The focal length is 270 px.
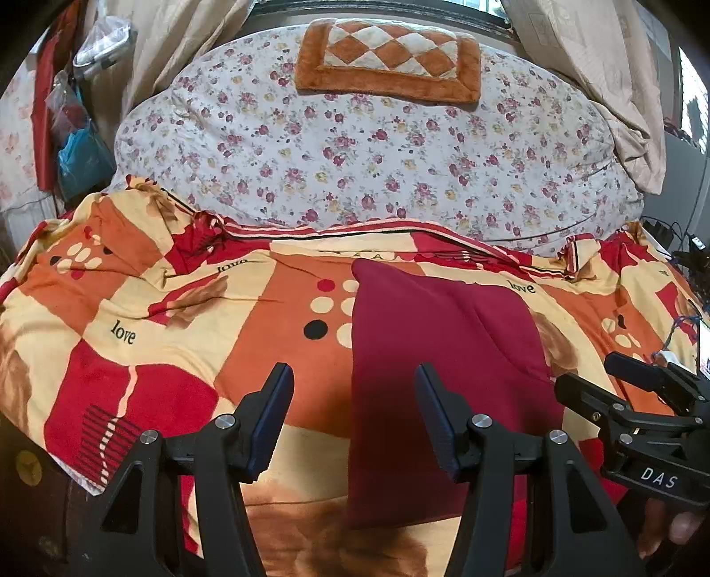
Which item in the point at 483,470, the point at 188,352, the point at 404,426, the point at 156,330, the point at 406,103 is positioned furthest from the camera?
the point at 406,103

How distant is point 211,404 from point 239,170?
472mm

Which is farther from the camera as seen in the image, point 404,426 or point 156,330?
point 156,330

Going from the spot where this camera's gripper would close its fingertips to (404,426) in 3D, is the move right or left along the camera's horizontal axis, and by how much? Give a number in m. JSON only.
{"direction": "right", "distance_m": 0.034}

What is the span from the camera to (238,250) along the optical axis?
467mm

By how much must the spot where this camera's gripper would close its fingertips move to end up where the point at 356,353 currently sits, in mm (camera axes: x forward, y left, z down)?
(86, -1, 10)

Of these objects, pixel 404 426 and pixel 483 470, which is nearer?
pixel 483 470

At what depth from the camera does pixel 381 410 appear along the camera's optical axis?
0.181m

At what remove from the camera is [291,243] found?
490 mm

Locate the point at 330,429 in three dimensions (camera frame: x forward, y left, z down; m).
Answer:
(0.216, 0.022, 0.114)

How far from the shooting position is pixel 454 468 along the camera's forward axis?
0.206ft

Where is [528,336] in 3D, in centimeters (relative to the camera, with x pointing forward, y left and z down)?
(21.7, -16.1, 3.6)

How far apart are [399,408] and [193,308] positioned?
300 mm

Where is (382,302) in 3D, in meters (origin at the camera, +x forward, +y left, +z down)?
(0.256, -0.026, 0.005)

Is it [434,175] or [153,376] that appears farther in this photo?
[434,175]

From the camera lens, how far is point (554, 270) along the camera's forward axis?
0.494 metres

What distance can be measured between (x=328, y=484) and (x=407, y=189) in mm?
492

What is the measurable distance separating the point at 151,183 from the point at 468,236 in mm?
727

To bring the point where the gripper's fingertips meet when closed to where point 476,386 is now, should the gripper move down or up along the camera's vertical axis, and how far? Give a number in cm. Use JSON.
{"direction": "down", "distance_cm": 3.4}

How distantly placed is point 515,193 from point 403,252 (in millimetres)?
303

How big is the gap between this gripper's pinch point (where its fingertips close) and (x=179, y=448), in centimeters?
8.8

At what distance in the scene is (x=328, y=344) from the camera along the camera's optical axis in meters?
0.288

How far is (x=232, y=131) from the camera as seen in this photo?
1.579 ft

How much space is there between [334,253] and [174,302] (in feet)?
0.940

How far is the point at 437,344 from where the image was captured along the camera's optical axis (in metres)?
0.221

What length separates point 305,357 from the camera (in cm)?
27.3

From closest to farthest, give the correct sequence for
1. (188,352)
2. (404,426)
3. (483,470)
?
(483,470), (404,426), (188,352)
